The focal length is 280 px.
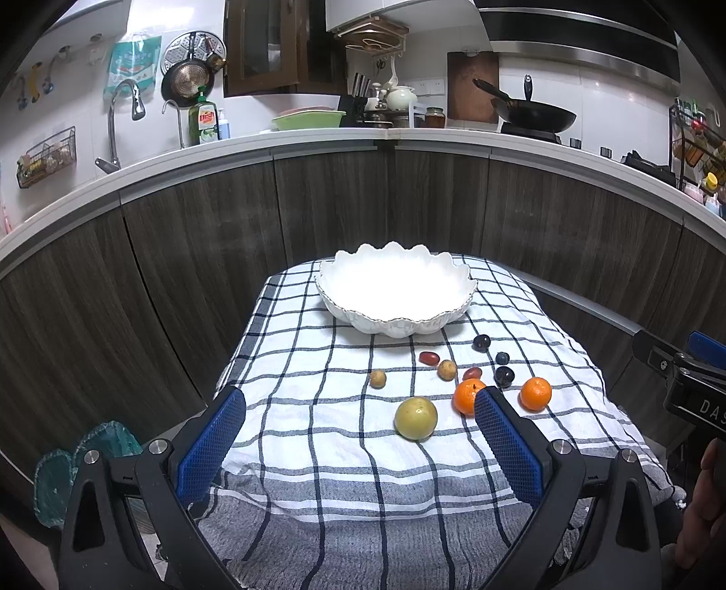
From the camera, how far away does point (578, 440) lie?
230 mm

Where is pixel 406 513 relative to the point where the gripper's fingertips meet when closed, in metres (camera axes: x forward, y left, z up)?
(0.085, -0.046, -0.164)

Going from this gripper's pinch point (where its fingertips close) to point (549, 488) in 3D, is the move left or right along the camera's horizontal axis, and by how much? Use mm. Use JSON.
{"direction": "right", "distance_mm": 49}

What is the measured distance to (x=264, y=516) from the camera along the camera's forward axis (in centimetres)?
20.4

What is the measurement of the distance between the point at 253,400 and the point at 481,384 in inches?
11.20

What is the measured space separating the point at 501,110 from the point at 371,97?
2.458 ft

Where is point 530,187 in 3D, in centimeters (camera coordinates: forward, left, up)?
(58.5, -45.0, 32.1)

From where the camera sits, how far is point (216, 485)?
0.727ft

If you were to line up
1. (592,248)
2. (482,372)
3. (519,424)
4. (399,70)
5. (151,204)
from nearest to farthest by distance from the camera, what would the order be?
(519,424), (482,372), (151,204), (592,248), (399,70)

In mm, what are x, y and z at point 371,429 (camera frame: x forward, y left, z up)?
(295, -14, -135)

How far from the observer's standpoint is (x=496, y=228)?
28.19 inches

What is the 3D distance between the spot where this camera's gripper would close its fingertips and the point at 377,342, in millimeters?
301

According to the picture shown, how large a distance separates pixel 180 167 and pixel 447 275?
24.22 inches

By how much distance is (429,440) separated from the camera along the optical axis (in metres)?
0.277

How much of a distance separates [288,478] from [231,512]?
0.073 metres

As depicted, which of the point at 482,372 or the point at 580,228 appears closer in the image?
the point at 482,372

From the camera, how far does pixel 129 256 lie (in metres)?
0.447

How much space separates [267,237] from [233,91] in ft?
2.656

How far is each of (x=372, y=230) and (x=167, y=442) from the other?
38.41 inches

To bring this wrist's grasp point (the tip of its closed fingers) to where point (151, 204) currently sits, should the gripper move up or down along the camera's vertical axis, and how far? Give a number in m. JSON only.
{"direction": "up", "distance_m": 0.260}

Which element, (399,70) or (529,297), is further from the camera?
(399,70)

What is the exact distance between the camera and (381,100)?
1132mm

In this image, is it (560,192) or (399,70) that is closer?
(560,192)

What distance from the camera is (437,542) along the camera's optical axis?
19.0cm

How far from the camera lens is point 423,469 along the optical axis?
0.242 meters

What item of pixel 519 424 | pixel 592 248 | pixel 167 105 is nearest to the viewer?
pixel 519 424

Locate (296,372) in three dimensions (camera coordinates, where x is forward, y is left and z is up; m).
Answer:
(0.375, 0.089, -0.089)
